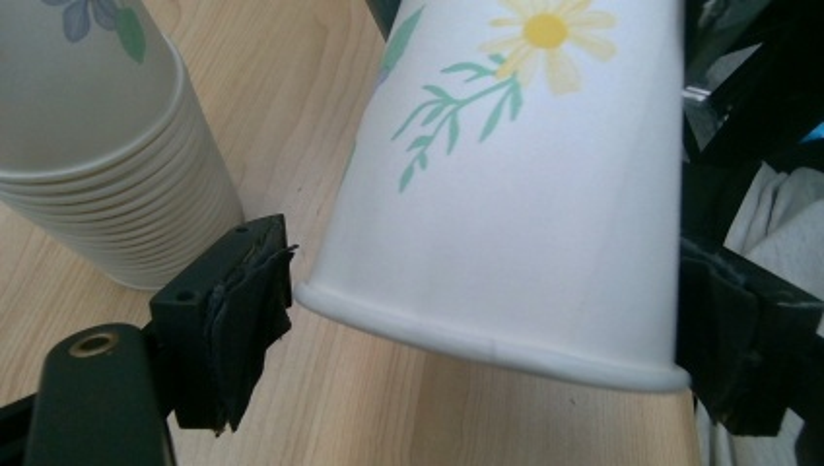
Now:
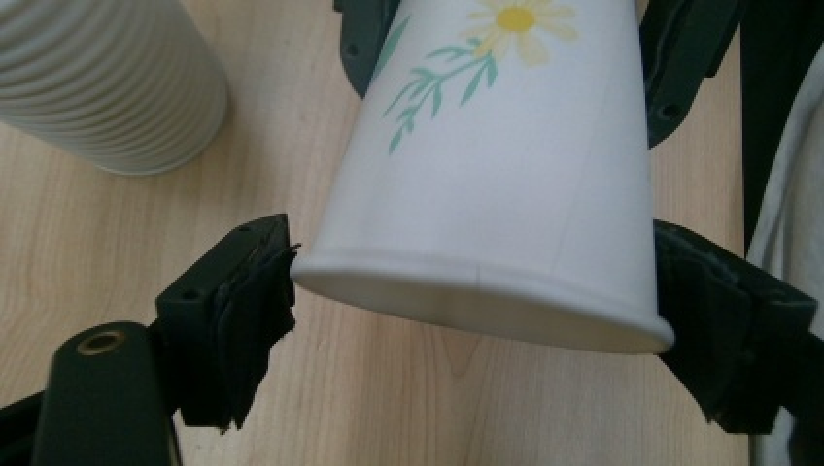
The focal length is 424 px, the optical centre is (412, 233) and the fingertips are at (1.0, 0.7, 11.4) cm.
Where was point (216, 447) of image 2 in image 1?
out of view
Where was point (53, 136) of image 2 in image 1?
[79, 242]
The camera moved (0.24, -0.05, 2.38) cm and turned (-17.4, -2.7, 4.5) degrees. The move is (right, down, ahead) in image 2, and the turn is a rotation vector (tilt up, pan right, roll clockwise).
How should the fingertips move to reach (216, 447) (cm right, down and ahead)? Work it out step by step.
In image 1: out of view, so can't triangulate
Estimated depth: about 16.4 cm
Right of the camera = (x - centre x) * depth / focal length = (216 - 412) * 16.4 / 424 = -7.6 cm
Down from the camera = (y - centre y) * depth / focal length = (447 - 233) * 16.4 / 424 = 8.3 cm
From the fingertips = (right, down, depth) - fingertips = (-7.6, 8.3, 16.4) - (1.0, 0.7, 11.4) = (-8.6, 7.6, 5.0) cm
Between the fingers? no
